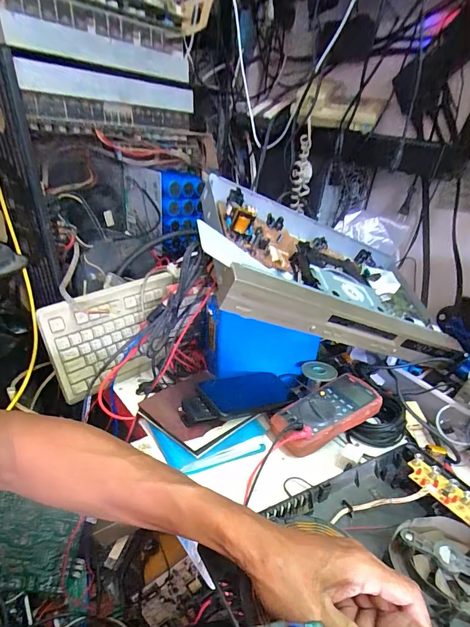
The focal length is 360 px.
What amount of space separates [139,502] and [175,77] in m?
0.77

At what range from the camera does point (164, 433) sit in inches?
18.88

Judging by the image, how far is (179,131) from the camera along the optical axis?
32.42 inches

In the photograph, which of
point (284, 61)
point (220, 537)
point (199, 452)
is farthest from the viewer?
point (284, 61)

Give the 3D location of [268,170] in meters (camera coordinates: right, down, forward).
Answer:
(0.066, -0.242, 0.732)

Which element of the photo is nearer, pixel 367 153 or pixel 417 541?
pixel 417 541

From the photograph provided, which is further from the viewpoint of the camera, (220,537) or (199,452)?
(199,452)

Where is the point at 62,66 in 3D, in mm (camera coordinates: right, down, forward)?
(-249, -339, 631)

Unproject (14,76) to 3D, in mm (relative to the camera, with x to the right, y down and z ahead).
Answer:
(-308, -313, 608)

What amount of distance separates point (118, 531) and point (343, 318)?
2.020 ft

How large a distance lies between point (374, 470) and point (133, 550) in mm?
546

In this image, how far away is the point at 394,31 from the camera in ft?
2.43

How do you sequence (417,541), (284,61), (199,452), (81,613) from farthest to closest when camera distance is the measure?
(284,61), (81,613), (199,452), (417,541)

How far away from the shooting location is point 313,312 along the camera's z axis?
1.505 feet

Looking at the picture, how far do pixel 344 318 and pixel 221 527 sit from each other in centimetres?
31.5

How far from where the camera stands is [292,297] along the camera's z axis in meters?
0.45

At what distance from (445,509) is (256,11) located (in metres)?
1.02

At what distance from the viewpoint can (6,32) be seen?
2.016 feet

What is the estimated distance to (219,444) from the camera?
0.47m

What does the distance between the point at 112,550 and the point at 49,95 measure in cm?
80.2

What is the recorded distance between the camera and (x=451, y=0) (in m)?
0.68

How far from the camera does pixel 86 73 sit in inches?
25.79

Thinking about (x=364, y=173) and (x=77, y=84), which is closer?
(x=77, y=84)
